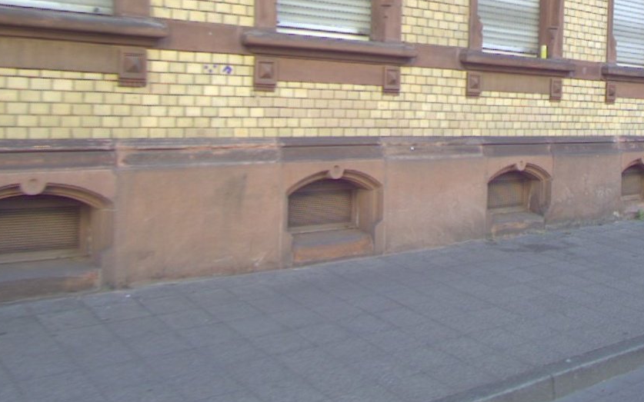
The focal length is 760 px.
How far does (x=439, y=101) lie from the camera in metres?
6.88

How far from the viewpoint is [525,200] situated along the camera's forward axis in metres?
7.84

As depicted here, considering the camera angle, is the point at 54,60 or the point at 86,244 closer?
the point at 54,60

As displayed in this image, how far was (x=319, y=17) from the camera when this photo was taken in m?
6.30

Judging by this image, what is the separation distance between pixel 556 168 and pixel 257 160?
137 inches

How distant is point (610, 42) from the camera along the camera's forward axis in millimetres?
8174

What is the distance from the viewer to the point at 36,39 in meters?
4.98

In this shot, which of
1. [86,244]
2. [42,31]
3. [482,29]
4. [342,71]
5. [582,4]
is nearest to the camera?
[42,31]

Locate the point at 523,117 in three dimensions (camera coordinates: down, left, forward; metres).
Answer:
(-0.81, -2.05, 7.55)

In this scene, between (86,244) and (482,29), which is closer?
(86,244)

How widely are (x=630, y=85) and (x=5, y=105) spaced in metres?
6.59

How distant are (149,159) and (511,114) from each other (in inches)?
146

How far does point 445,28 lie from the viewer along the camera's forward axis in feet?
22.4

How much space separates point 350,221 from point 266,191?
105cm

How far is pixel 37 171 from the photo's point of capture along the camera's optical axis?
16.4 feet

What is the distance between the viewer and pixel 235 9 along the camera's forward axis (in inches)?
225

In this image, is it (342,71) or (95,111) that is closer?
(95,111)

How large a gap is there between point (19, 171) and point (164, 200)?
0.93 m

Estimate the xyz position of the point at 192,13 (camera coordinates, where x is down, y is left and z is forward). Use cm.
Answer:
(-129, 91, 555)

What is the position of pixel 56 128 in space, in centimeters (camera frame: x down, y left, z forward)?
(-46, 167, 516)

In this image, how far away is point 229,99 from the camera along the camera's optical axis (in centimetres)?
576

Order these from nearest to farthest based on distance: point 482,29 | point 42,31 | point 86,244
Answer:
point 42,31
point 86,244
point 482,29

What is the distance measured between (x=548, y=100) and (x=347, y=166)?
2.68m
